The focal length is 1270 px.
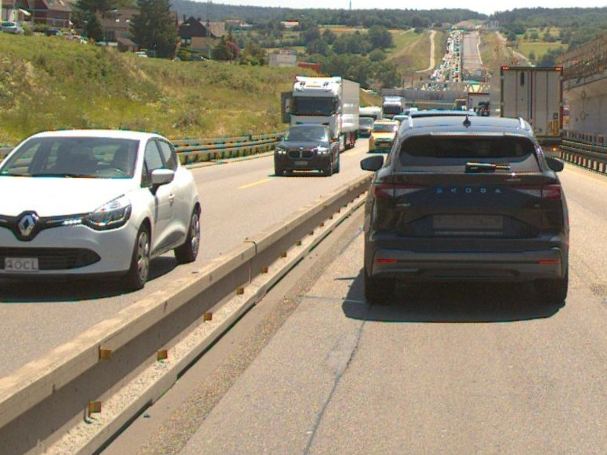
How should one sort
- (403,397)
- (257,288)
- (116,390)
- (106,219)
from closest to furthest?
(116,390), (403,397), (257,288), (106,219)

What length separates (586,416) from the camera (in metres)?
6.73

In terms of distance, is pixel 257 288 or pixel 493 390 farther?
pixel 257 288

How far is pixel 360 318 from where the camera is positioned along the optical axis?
10.3 metres

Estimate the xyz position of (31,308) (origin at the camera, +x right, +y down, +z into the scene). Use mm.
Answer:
(-2261, 642, 11184)

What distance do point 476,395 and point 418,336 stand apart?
2.08 metres

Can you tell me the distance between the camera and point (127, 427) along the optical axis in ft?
21.7

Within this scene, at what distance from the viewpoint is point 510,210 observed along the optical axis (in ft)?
33.8

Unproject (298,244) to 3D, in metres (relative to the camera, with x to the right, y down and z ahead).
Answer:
(-0.05, 0.19, 15.15)

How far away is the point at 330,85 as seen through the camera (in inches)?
2718

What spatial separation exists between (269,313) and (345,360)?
2203 mm

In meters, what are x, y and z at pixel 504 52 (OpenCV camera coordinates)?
(8.22, -6.83, 51.49)

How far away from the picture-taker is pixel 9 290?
12.3 m

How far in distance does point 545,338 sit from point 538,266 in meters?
1.05

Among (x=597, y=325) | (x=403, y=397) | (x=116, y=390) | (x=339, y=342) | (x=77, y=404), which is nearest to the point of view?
(x=77, y=404)

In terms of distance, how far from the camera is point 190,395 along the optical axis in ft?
24.6

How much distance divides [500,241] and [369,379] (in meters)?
2.77

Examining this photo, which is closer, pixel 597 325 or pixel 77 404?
pixel 77 404

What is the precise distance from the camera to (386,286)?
10700 millimetres

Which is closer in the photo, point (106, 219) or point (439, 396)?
point (439, 396)

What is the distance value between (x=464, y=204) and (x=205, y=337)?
8.56 ft

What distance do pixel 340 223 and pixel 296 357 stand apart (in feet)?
38.1

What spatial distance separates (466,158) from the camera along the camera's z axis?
1039 cm
